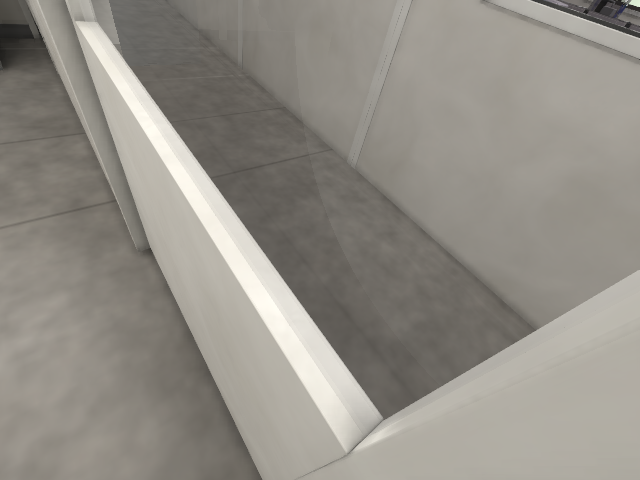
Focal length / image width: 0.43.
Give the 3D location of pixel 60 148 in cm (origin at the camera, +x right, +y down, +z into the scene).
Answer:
(-132.3, -46.7, 151.1)

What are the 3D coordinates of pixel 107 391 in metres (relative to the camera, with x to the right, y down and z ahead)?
(-0.630, 0.449, 0.878)

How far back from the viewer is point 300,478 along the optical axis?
0.381 m

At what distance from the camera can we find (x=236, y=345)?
0.416m

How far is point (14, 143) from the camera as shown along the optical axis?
4.821 ft

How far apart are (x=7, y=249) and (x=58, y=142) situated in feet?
2.359

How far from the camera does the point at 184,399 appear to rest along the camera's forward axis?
0.904 meters

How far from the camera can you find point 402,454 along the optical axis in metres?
0.149

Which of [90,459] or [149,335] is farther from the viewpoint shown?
[149,335]

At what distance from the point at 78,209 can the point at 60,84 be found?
121.6 cm

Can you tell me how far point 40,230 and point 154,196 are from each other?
1.011m

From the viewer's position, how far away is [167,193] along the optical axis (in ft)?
1.436

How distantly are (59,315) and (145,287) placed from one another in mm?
258

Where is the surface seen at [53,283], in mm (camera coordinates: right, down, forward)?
(-949, 155, 1055)

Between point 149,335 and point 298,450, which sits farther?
point 149,335

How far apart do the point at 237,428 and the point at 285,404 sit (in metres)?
0.726

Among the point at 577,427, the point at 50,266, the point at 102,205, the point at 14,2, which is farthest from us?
the point at 14,2

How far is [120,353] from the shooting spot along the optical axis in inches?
37.46

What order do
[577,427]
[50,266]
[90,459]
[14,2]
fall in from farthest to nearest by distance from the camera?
[14,2], [50,266], [90,459], [577,427]

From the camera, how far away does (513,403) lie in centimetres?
8.7

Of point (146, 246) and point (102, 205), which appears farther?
point (102, 205)

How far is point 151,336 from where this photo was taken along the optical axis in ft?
3.294
